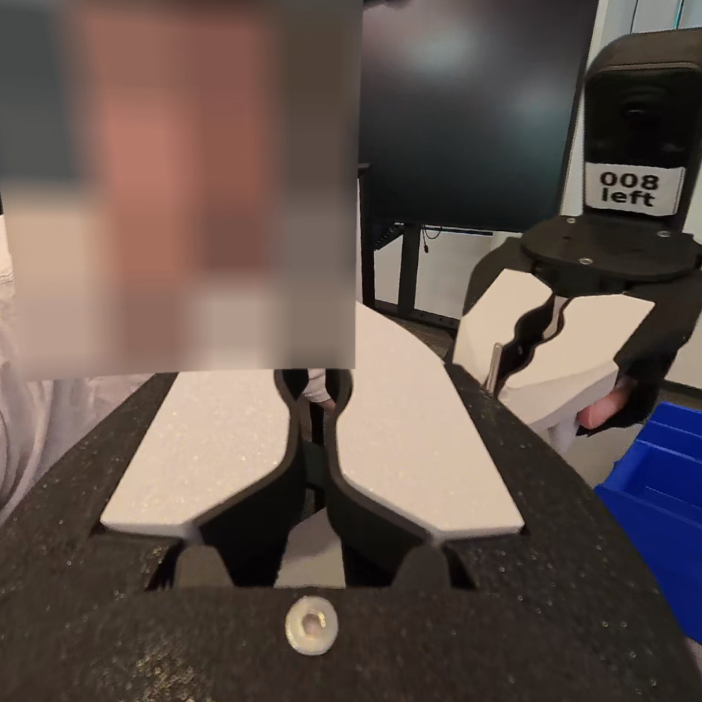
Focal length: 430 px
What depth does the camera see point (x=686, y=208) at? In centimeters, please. 21.8
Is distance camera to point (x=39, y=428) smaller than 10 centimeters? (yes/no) No.
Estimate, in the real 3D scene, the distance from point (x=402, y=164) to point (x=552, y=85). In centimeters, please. 60.0
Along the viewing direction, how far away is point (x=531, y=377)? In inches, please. 6.6
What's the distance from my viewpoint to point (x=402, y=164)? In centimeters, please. 182.7
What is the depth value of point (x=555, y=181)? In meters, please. 1.494
